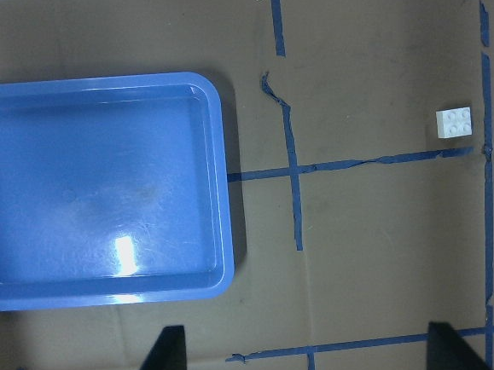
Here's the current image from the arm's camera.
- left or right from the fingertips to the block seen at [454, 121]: right
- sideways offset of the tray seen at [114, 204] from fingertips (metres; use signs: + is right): -0.210
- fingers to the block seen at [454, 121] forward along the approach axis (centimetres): 30.7
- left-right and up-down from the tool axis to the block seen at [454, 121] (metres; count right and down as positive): 0.195, -0.109
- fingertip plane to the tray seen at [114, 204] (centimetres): 32.8
